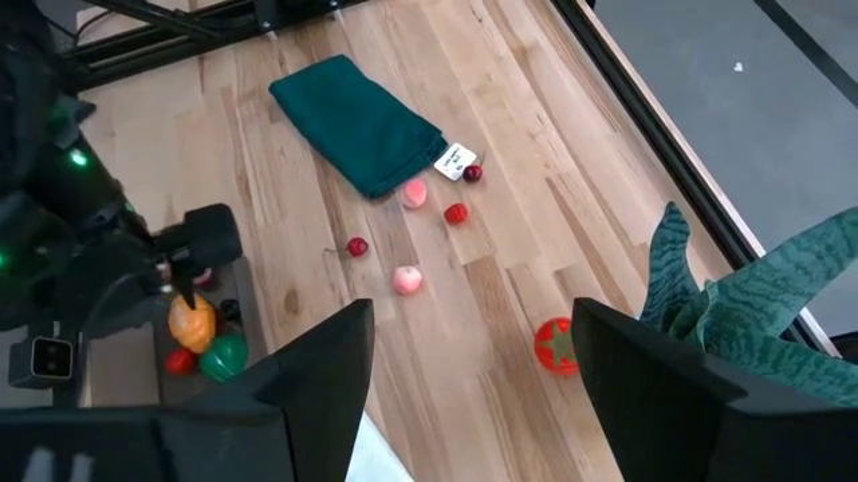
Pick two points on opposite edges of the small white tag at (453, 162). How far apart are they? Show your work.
Physical span: about 4.7 cm
Edge pixels: (443, 174), (467, 148)
Span in the image = sqrt((467 - 443)^2 + (174 - 148)^2) = 35 px
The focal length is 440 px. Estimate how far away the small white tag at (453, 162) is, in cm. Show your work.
Distance = focal length * physical span / span in the image = 440 * 4.7 / 35 = 59.1 cm
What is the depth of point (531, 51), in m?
0.624
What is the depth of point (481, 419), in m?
0.433
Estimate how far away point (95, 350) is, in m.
0.486
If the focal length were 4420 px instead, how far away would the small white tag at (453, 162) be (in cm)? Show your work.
Distance = focal length * physical span / span in the image = 4420 * 4.7 / 35 = 593.5 cm
